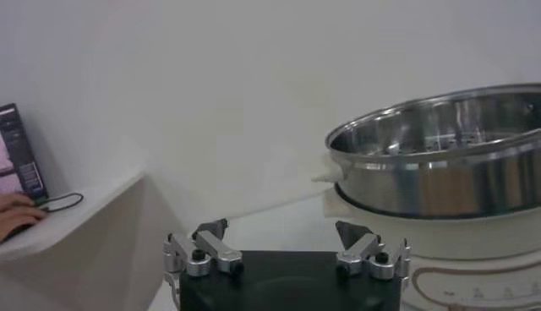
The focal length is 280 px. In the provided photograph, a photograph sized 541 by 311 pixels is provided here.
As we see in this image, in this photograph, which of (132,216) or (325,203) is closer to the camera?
(325,203)

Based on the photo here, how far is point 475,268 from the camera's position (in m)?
0.295

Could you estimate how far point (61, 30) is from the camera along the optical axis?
0.679 metres

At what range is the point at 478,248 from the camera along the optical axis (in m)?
0.285

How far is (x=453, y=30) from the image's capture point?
63.1 centimetres

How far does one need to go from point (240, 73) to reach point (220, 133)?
160mm

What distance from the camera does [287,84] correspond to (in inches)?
27.57

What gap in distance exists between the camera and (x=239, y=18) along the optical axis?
26.22 inches

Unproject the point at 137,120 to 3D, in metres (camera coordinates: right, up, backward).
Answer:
(-0.354, 0.095, -0.728)

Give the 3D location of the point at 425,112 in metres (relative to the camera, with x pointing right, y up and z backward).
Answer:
(0.271, 0.077, -0.487)

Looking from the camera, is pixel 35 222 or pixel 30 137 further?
pixel 30 137

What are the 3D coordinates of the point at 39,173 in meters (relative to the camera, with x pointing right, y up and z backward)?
(-0.599, -0.044, -0.708)

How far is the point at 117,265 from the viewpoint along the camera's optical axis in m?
0.828

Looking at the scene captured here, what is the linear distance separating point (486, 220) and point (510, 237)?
1.26 inches

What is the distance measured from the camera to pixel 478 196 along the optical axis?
263 millimetres

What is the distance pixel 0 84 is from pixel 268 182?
73.5 cm

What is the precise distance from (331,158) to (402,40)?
43.8 cm

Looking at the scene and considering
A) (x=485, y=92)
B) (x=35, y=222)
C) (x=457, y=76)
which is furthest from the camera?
(x=457, y=76)

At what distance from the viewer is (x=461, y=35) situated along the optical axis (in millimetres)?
633

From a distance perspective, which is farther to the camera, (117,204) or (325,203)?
(117,204)

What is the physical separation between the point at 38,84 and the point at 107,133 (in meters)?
0.206

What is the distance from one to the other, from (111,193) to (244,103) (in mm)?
372

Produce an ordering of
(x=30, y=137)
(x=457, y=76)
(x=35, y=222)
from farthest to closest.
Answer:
(x=30, y=137), (x=457, y=76), (x=35, y=222)
